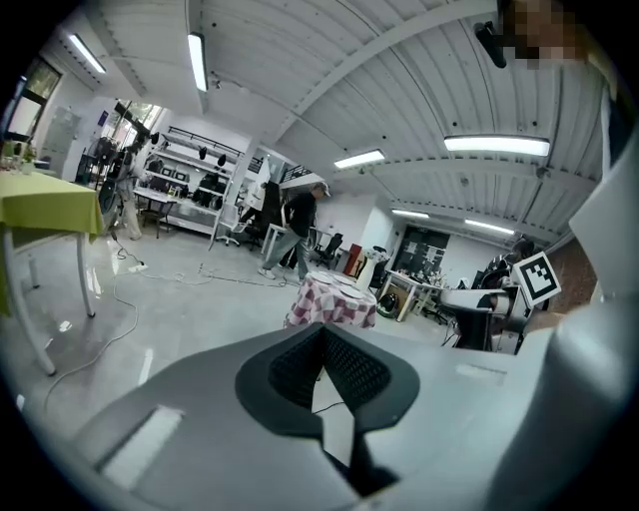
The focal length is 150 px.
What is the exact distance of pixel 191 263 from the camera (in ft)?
5.246

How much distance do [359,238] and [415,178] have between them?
7.713 feet

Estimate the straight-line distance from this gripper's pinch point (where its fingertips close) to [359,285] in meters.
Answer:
0.981

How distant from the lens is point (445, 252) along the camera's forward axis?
429.5 centimetres

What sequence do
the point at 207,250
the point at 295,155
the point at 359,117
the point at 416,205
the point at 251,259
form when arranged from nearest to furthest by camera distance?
the point at 359,117, the point at 207,250, the point at 251,259, the point at 295,155, the point at 416,205

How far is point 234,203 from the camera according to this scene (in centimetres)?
321.7

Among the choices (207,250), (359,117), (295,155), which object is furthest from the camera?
(295,155)

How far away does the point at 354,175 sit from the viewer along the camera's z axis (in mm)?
3663

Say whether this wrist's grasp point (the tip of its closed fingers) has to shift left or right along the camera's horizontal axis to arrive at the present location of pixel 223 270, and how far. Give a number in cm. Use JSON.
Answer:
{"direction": "left", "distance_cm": 136.7}

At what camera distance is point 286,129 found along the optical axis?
2.473 metres

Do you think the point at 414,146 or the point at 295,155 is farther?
the point at 295,155

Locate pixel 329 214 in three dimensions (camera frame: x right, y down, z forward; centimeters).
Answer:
(28.2, -152.0, 585.9)

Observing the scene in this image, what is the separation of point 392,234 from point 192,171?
6375 millimetres

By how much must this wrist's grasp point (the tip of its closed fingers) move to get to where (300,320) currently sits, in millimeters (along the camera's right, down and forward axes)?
(-149, 372, 775)

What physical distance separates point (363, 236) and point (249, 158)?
387.2 centimetres

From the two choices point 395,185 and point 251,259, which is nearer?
point 251,259

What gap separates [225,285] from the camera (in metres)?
1.538

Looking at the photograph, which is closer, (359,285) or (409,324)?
(359,285)

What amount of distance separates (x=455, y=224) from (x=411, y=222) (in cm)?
170.4

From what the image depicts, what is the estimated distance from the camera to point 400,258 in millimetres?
5452

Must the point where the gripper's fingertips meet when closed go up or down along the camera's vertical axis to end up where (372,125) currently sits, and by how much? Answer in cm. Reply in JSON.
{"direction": "up", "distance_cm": 207.9}

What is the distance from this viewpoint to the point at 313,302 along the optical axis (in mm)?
824

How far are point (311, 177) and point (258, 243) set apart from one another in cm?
329.2

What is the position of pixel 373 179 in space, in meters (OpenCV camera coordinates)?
(1.398, -2.015, 3.799)

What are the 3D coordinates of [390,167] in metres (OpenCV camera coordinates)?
(1.409, -1.773, 2.744)

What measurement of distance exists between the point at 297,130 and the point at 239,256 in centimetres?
288.1

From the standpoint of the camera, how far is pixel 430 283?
10.158 ft
